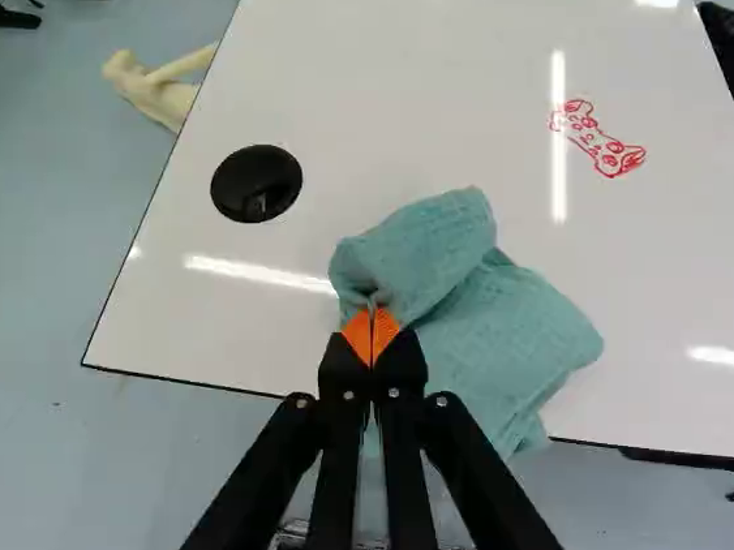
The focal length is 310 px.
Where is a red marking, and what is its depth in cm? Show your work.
Position in the image: (622, 158)
Opposite edges: (561, 108), (631, 169)
Size in the image = √((631 - 561)² + (169 - 108)²) = 93 px
Actual size ≈ 9.5 cm
Depth = focal length · actual size / size in the image = 310 · 9.5 / 93 = 31.7 cm
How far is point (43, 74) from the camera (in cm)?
140.6
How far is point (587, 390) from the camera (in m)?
0.23
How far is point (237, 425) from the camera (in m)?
0.90
